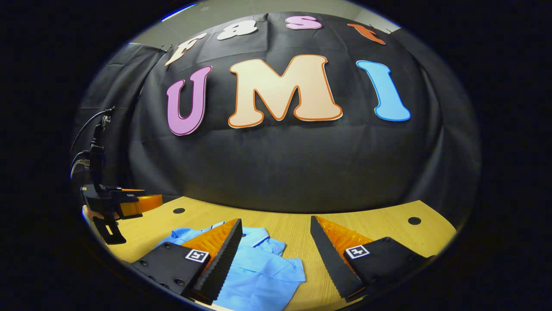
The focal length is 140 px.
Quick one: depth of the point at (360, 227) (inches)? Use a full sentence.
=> The z-distance from the camera to the point at (360, 227) is 11.6 inches.
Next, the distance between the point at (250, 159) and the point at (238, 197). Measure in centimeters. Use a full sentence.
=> The direct distance between the point at (250, 159) and the point at (238, 197) works out to 16.9 centimeters.
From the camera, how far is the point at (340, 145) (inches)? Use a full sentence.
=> The point at (340, 145) has a depth from the camera of 14.9 inches.
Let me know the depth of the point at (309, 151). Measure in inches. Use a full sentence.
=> From where the picture was taken, the point at (309, 151) is about 15.7 inches away.
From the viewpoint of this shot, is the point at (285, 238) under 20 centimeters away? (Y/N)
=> N
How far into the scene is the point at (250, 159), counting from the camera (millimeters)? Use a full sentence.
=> Relative to the camera, the point at (250, 159) sits at a depth of 436 millimeters.
